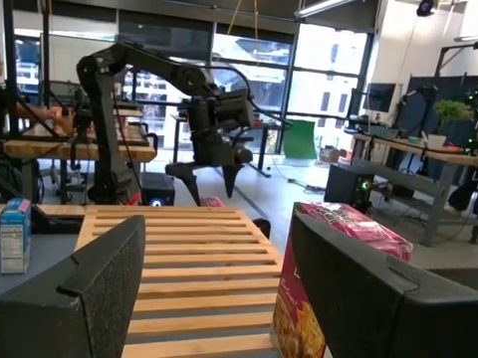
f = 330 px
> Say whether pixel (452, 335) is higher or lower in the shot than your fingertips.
Lower
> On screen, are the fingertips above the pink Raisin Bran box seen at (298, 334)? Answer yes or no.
Yes
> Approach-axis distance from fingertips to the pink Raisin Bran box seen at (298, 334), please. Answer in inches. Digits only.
2.5
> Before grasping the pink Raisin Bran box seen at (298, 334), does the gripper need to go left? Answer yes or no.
No
